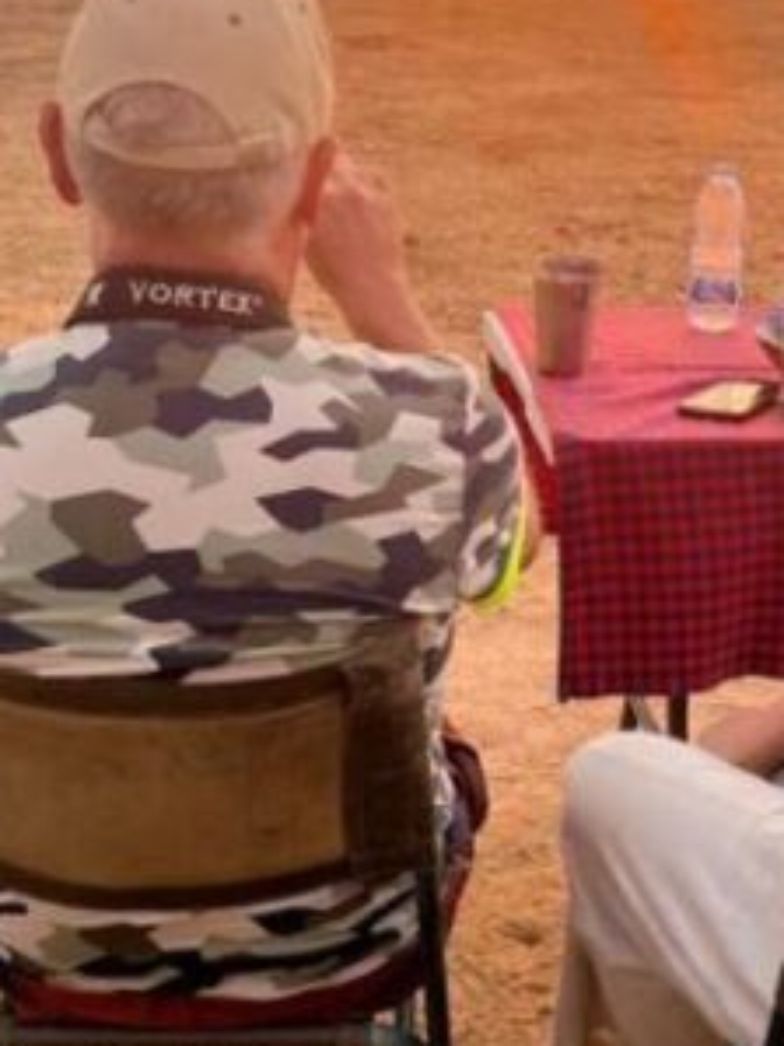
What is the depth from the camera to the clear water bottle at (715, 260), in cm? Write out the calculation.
Edge pixels: (724, 167), (712, 333)
Actual size across the view ≈ 27.0 cm
Apparent size = sqrt((724 - 712)^2 + (333 - 167)^2) = 166 px
Focal length ≈ 2280 px
Depth = focal length * actual size / apparent size = 2280 * 27.0 / 166 = 370.8 cm
